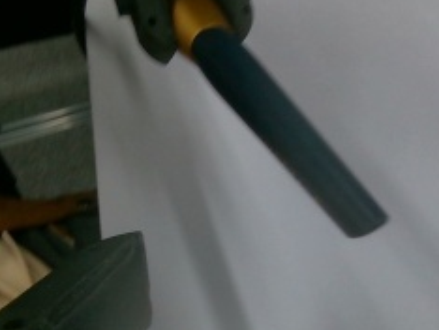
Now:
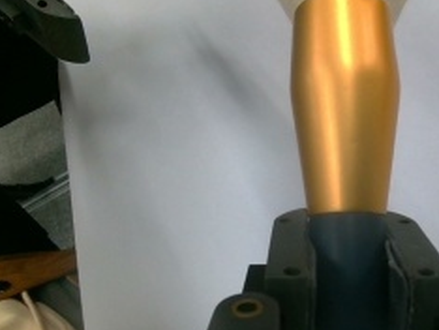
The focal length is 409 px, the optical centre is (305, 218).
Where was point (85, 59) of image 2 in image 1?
moved
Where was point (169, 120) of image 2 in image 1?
[194, 102]
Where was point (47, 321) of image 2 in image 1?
[30, 264]
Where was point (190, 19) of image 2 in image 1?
hidden
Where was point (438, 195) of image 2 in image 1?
[420, 212]
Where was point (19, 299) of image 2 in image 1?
out of view
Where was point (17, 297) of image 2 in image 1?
out of view
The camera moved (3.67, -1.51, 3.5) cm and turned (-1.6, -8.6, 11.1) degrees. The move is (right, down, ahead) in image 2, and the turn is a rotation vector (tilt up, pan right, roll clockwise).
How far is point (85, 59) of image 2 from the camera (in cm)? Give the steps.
Match in image 1: it moved, so can't triangulate
Depth ≈ 15.3 cm
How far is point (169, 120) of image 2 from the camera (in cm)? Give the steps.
Match in image 1: (194, 102)
Lens distortion: small
Without the rotation = (194, 102) rotated by (1.6, 8.6, -11.1) degrees = (236, 111)
Shift in x = 236 - 169 = 67 px
Pixels from centre = 236 - 305 = -69 px
Depth = (focal length · move right - pixels from centre · move ahead) / shift = (409 · 3.67 - (-69) · 3.5) / 67 = (1501.03 - (-241.5)) / 67 = 1742.53 / 67 = 26.0 cm
